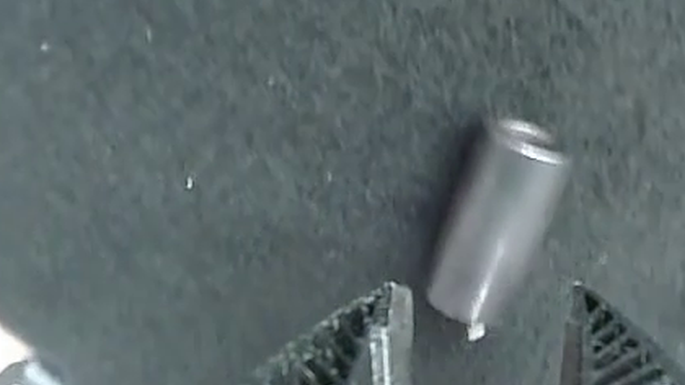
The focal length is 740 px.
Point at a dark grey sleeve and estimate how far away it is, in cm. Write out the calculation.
Pixel: (494, 222)
Opposite edges: (453, 320), (537, 127)
Size in the image = sqrt((537 - 453)**2 + (320 - 127)**2) = 210 px
True size ~ 4.1 cm
Depth = focal length * true size / size in the image = 740 * 4.1 / 210 = 14.4 cm
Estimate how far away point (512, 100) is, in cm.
13.7
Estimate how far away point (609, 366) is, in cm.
10.4
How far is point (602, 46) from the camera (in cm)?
13.2
